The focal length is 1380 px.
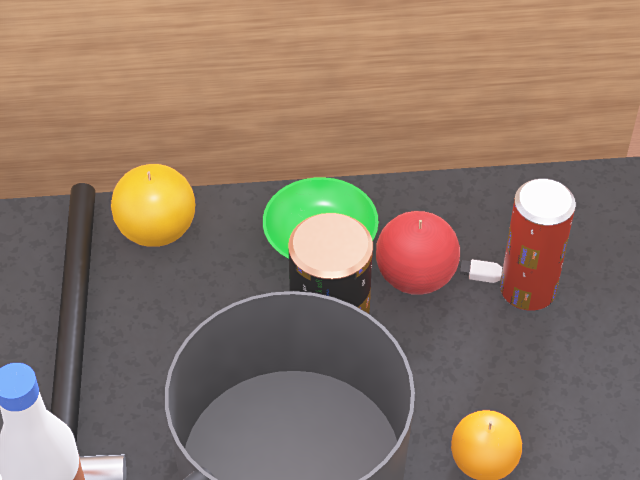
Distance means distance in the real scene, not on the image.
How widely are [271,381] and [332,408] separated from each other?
6.2 centimetres

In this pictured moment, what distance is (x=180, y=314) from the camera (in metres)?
1.290

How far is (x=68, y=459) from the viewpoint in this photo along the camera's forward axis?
1031 millimetres

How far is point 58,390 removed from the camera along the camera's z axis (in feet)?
3.962

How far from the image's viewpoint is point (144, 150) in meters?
1.776

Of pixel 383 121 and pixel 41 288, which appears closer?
pixel 41 288

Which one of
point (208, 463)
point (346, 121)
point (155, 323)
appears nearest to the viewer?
point (208, 463)

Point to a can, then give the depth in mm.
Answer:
(332,259), 1192 mm

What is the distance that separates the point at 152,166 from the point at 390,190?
0.244m

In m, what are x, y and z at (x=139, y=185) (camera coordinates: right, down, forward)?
(-0.170, -0.051, 1.295)

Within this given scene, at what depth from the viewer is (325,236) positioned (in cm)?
120.8

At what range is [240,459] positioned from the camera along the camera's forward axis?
1.187 meters

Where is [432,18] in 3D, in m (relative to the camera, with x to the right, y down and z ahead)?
(0.135, -0.265, 1.646)

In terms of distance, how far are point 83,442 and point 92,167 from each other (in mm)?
655

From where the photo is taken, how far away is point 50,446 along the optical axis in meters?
1.013

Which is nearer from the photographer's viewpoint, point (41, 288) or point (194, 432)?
point (194, 432)

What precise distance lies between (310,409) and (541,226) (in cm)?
25.9

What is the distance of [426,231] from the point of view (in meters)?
1.261
